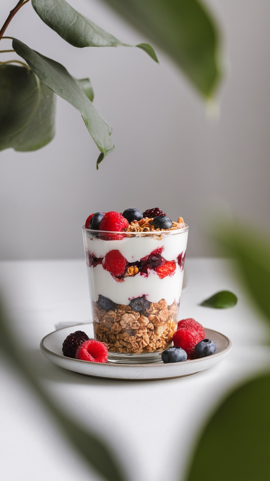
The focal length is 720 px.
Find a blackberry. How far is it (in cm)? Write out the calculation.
Pixel: (73, 343)
Edge pixels: (64, 355), (83, 331)
Size in the image = sqrt((83 - 64)**2 + (355 - 331)**2) = 31 px
True size ~ 2.5 cm
Depth = focal length * true size / size in the image = 720 * 2.5 / 31 = 58.1 cm
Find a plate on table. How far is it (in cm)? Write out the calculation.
Pixel: (130, 369)
Edge pixels: (42, 352), (223, 358)
Size in the image = sqrt((223 - 42)**2 + (358 - 352)**2) = 181 px
True size ~ 13.8 cm
Depth = focal length * true size / size in the image = 720 * 13.8 / 181 = 54.9 cm
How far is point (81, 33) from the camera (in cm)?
45.4
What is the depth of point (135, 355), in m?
0.59
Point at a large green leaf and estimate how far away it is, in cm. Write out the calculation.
Pixel: (68, 94)
Edge pixels: (15, 38), (114, 146)
Size in the image = sqrt((114 - 15)**2 + (146 - 38)**2) = 147 px
True size ~ 9.1 cm
Depth = focal length * true size / size in the image = 720 * 9.1 / 147 = 44.6 cm
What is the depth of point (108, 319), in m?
0.60
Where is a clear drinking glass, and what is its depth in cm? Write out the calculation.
Pixel: (135, 290)
Edge pixels: (134, 362), (135, 232)
Size in the image = sqrt((135 - 134)**2 + (362 - 232)**2) = 130 px
True size ~ 10.6 cm
Depth = focal length * true size / size in the image = 720 * 10.6 / 130 = 58.7 cm
